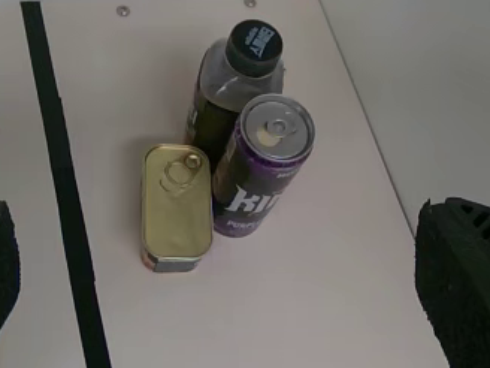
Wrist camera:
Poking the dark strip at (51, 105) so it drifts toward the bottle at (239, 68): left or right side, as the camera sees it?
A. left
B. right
A.
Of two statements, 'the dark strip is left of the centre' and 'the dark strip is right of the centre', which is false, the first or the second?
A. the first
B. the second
B.
